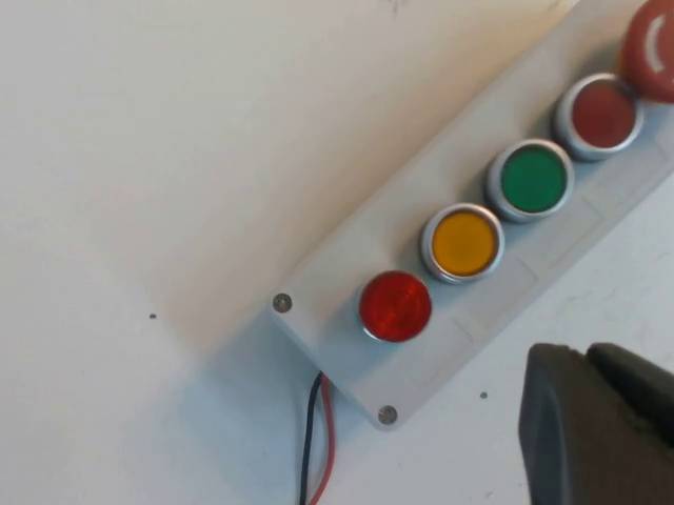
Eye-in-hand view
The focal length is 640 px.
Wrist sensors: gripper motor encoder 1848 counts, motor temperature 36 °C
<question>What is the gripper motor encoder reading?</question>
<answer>1848 counts</answer>
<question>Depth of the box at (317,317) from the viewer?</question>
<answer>24.0 cm</answer>
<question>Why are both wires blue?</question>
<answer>They aren't; one is black and one is red.</answer>
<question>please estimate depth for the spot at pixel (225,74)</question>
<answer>31.3 cm</answer>
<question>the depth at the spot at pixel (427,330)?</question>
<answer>23.9 cm</answer>
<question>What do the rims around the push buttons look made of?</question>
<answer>Shiny metal</answer>
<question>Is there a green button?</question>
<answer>Yes, there is.</answer>
